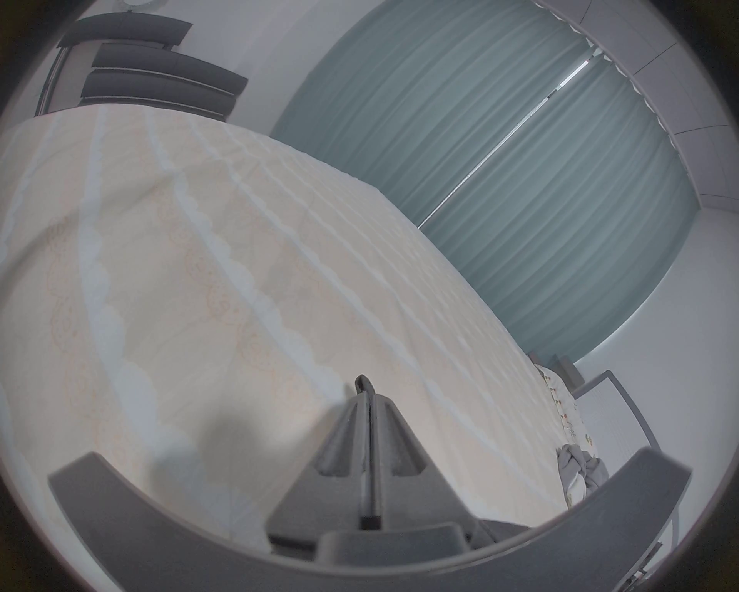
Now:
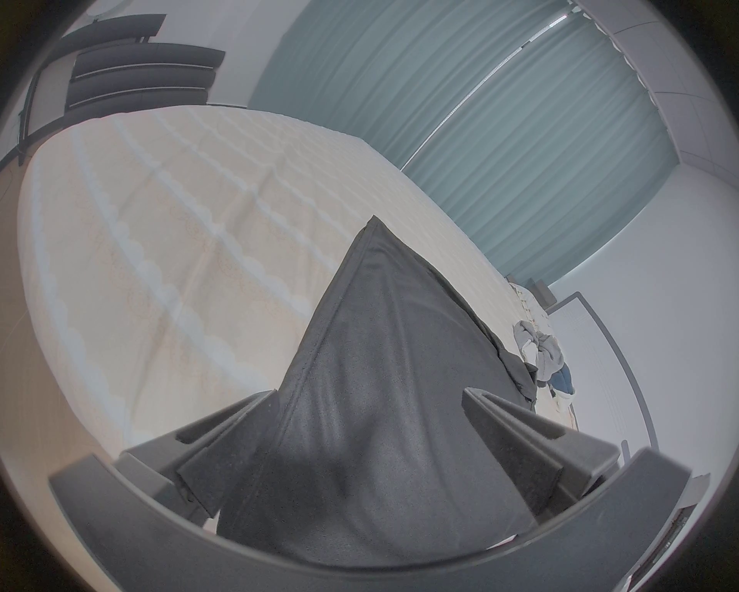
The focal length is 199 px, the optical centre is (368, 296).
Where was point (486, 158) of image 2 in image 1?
[515, 219]
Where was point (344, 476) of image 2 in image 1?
out of view
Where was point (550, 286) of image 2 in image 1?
[576, 363]
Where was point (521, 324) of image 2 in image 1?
[567, 450]
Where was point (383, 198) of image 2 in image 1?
[396, 271]
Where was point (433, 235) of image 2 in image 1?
[469, 333]
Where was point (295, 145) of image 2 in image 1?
[242, 164]
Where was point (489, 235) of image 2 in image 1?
[514, 306]
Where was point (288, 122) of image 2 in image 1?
[269, 141]
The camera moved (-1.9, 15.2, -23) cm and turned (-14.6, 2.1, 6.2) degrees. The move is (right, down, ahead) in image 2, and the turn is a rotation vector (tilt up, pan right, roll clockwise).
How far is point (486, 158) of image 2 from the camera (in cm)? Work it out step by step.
Same point in image 1: (515, 219)
Lens distortion: too large to triangulate
Depth by eye ≈ 116.2 cm
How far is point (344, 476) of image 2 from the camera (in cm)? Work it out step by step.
Same point in image 1: out of view, so can't triangulate
Depth by eye ≈ 10.9 cm
